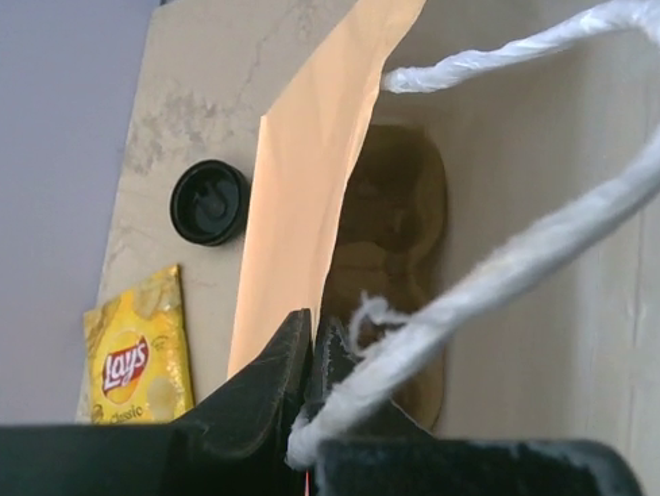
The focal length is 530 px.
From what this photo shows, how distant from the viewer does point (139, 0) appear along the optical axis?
2.408 ft

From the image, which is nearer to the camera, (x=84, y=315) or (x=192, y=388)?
(x=192, y=388)

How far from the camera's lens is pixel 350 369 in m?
0.10

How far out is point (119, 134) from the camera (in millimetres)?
712

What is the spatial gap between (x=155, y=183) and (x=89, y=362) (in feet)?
0.75

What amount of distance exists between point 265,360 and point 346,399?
0.083 feet

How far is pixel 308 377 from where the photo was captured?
0.10 metres

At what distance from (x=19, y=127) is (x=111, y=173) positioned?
12.2 cm

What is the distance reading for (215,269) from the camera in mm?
569

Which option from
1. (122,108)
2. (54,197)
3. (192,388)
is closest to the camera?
(192,388)

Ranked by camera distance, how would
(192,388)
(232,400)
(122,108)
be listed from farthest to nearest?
1. (122,108)
2. (192,388)
3. (232,400)

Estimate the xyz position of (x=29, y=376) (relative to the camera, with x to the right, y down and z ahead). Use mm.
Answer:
(-351, 150, 621)

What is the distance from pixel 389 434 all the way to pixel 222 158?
0.56 m

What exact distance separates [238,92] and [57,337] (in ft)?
1.21

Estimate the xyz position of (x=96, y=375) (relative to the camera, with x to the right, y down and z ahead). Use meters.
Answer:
(-0.270, 0.147, 0.616)

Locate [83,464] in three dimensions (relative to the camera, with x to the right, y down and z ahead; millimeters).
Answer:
(-15, 13, 33)

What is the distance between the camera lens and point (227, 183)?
55.0 cm

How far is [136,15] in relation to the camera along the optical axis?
0.73m

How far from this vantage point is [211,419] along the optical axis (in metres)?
0.08

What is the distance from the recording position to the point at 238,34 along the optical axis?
0.63m

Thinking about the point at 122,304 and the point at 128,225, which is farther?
the point at 128,225

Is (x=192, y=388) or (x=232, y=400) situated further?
(x=192, y=388)

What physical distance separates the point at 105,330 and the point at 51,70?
1.053 feet
